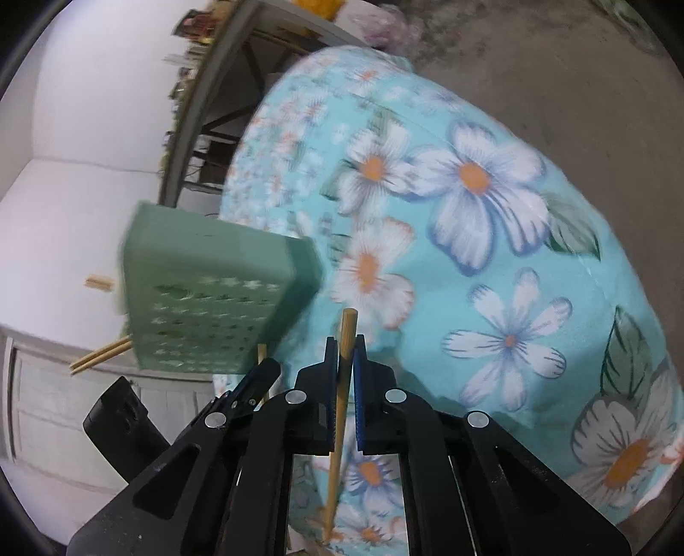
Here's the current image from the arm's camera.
Input: Tell which is farther away: the spot at pixel (184, 405) or the spot at pixel (350, 171).
Output: Looks like the spot at pixel (184, 405).
Input: what depth is the spot at pixel (157, 127) at
Output: Roughly 142.3 cm from the viewpoint.
Input: I'd like the distance from the camera to the spot at pixel (391, 486).
Output: I'd say 10.8 cm.
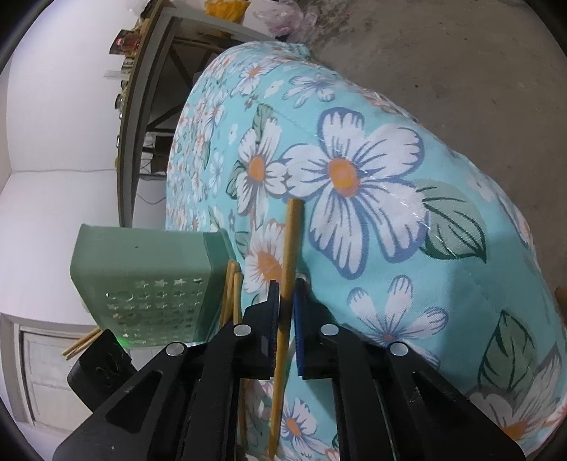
Input: Tell which is farther away: the spot at pixel (328, 314) or the spot at pixel (108, 153).
Output: Looks like the spot at pixel (108, 153).
Input: what depth is the spot at pixel (203, 321) at
Output: Roughly 20.0 cm from the viewpoint.
Input: I'd like the distance from the camera to the spot at pixel (374, 253).
Output: I'd say 7.0 cm.
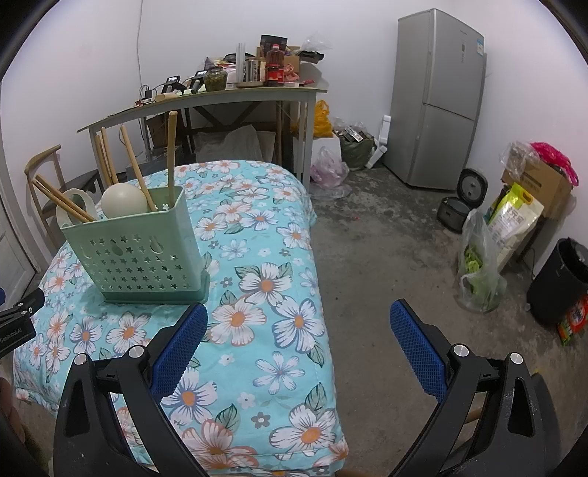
Input: Tell which is farther away: the spot at pixel (386, 100) or the spot at pixel (473, 349).
Output: Looks like the spot at pixel (386, 100).
Input: what depth is the spot at pixel (487, 200) at
Output: Roughly 137.3 cm from the viewpoint.
Input: I'd like the distance from the camera to the spot at pixel (303, 311).
Output: I'd say 26.9 cm.
